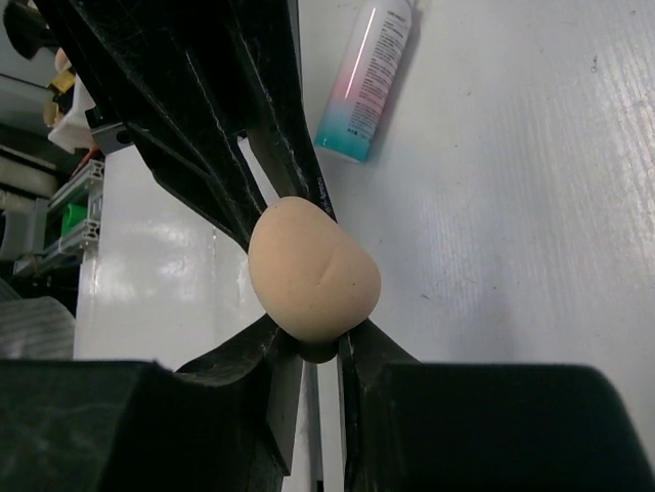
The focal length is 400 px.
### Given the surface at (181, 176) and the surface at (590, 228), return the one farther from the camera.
Of the surface at (181, 176) and the surface at (590, 228), the one farther from the camera is the surface at (590, 228).

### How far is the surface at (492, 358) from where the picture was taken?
From where the picture was taken, the surface at (492, 358) is about 24.9 centimeters away.

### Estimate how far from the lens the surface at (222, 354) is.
From the lens, the surface at (222, 354) is about 8.7 centimeters away.

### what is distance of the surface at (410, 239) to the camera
The distance from the camera to the surface at (410, 239) is 30.1 centimeters.

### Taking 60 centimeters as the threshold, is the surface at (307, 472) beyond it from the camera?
No

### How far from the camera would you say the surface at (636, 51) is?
In this image, the depth of the surface at (636, 51) is roughly 22.3 centimeters.

